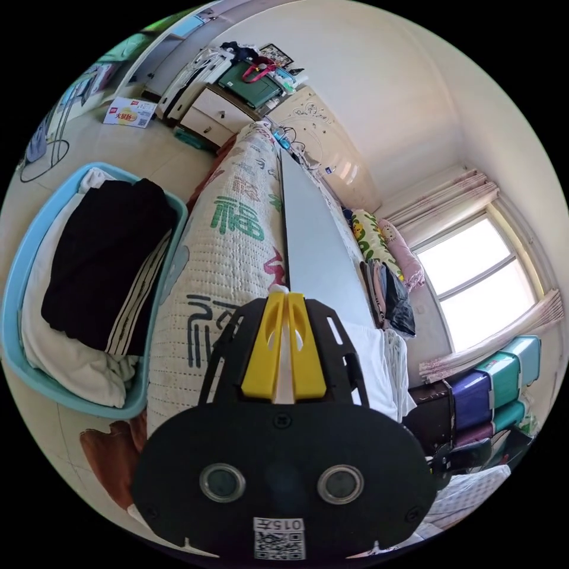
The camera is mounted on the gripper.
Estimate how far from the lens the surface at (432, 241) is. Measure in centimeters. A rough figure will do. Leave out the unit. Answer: 180
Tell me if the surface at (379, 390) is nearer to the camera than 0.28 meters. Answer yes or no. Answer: No
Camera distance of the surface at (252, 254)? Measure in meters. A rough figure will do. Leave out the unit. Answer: 0.24
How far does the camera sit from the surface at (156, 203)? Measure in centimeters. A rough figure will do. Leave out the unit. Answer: 31
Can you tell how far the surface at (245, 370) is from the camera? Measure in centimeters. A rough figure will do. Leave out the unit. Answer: 7
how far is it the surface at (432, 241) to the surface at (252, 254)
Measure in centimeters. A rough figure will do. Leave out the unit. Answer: 276
